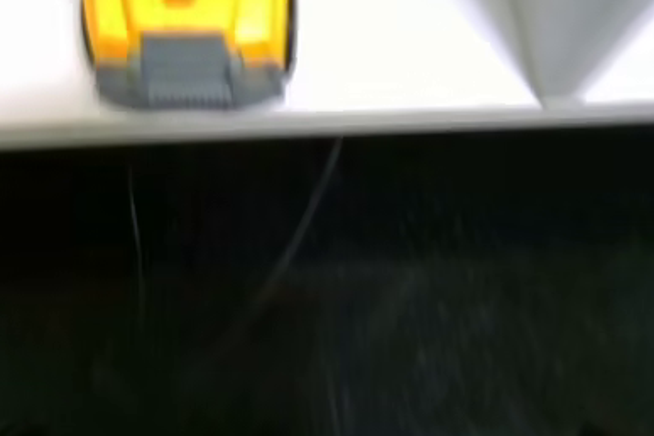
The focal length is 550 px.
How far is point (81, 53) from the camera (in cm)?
19.9
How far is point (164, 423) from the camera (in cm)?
24.5
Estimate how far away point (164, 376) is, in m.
0.253
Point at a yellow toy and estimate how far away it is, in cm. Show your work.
Pixel: (190, 36)
Endpoints: (85, 42), (293, 42)
Span in the image = 293 - 85 = 208 px
True span ~ 6.3 cm
Depth = focal length * true span / span in the image = 550 * 6.3 / 208 = 16.7 cm
